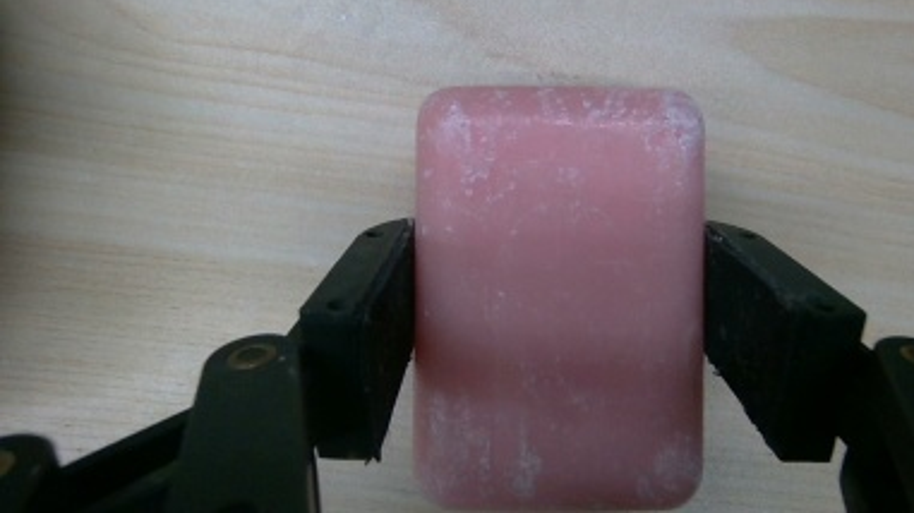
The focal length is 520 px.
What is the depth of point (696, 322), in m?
0.083
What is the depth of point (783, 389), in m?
0.070
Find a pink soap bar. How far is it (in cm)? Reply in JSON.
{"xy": [560, 408], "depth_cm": 8.0}
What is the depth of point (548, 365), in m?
0.080
